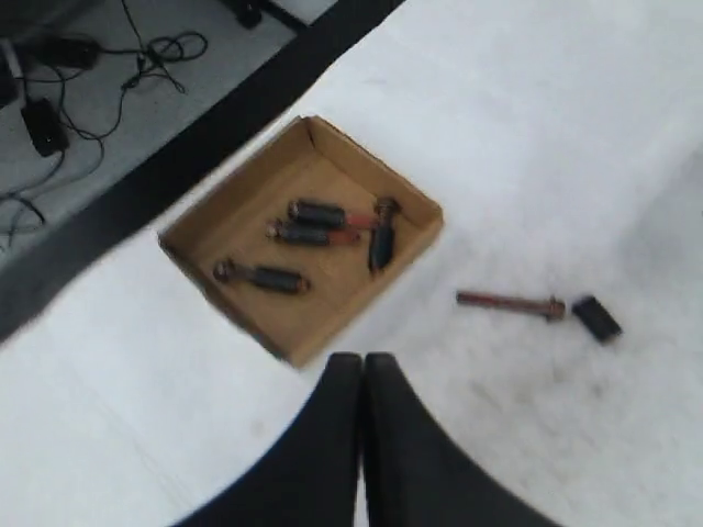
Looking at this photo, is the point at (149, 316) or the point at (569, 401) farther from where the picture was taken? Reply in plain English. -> Given the point at (149, 316) and the point at (569, 401), the farther one from the lens is the point at (149, 316).
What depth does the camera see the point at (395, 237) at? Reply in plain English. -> The distance from the camera to the point at (395, 237) is 18.2 inches.
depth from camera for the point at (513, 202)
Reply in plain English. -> Along the camera's viewing axis, the point at (513, 202) is 18.6 inches out.
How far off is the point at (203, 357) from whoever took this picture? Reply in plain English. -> In this image, the depth of the point at (203, 357) is roughly 17.2 inches.
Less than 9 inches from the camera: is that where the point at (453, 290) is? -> no
